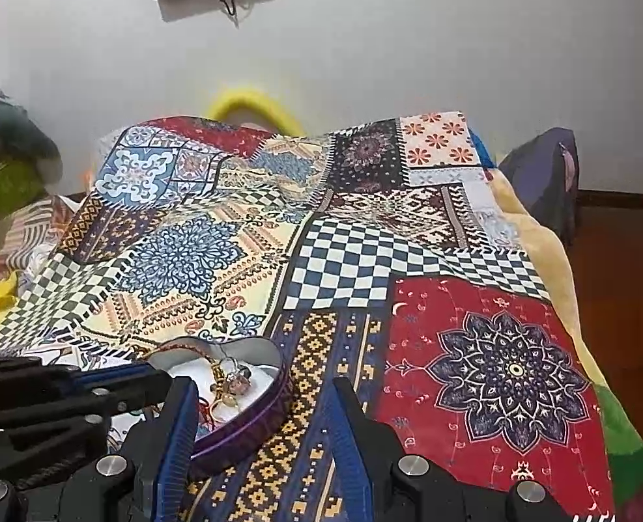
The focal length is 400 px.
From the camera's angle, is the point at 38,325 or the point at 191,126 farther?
the point at 191,126

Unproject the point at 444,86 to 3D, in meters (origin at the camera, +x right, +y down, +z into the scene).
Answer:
(0.456, -0.621, 1.300)

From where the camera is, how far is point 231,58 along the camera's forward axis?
50.56 inches

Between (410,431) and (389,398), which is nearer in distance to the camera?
(410,431)

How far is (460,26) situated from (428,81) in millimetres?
243

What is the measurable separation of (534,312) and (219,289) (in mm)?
271

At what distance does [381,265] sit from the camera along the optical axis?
357 millimetres

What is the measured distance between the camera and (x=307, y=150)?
0.789 metres

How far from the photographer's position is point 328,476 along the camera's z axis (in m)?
0.196

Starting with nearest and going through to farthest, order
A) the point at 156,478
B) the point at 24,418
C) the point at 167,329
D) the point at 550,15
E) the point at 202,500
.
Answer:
the point at 156,478, the point at 24,418, the point at 202,500, the point at 167,329, the point at 550,15

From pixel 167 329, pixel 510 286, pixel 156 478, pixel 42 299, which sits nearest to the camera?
pixel 156 478

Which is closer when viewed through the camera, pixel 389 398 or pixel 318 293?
pixel 389 398

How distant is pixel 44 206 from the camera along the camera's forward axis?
97.1 centimetres

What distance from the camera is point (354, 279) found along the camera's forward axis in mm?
348

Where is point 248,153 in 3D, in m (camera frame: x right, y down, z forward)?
(-0.134, -0.207, 0.743)

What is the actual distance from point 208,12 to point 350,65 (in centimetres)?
52.7

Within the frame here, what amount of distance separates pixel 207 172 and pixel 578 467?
24.42 inches

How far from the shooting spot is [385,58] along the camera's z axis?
1.261 m

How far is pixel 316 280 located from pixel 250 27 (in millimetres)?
1220

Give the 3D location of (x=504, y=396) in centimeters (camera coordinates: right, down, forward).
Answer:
(11.7, 8.1, 22.3)

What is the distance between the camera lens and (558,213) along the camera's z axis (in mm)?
1173

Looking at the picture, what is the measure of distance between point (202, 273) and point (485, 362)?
252 millimetres

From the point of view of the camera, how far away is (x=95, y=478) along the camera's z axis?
0.207ft
